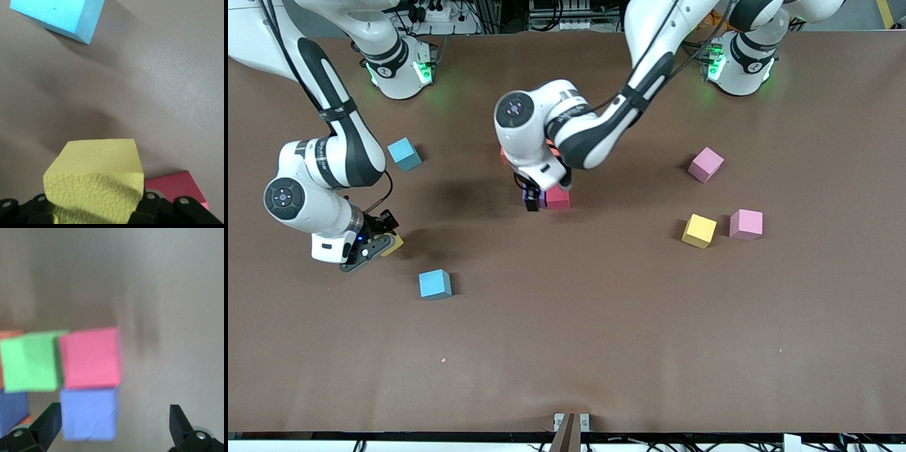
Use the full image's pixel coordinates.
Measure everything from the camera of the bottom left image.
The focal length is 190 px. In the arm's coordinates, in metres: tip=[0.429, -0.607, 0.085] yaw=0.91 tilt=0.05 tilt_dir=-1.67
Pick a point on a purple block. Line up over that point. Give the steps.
Purple block: pixel (90, 413)
Going straight down, the gripper lands at: (123, 380)
Offset right in the picture ≈ -0.031 m
Offset up in the picture ≈ -0.014 m
Picture right, in the arm's axes = (cos(yaw), sin(yaw)) = (cos(0.91), sin(0.91)) = (0.614, 0.790)
Picture up, in the arm's axes = (-sin(yaw), cos(yaw)) = (-0.790, 0.614)
Move = offset right * picture right + offset up * picture up = -0.031 * (0.614, 0.790) + (-0.014) * (-0.790, 0.614) = (-0.008, -0.033) m
New position = tip + move = (0.429, -0.607) + (-0.008, -0.033) = (0.421, -0.640) m
Distance to move = sqrt((-0.008)^2 + (-0.033)^2) = 0.034 m
Lined up before moving (within 0.02 m)? 0.034 >= 0.02, so no
